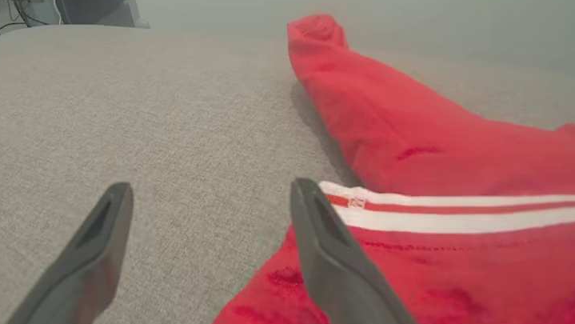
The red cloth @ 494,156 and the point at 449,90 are fifteen centimetres apart.
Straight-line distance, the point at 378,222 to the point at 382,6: fifty-six centimetres.
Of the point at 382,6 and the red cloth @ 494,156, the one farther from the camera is the point at 382,6.
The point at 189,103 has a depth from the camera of twenty-eight centimetres.
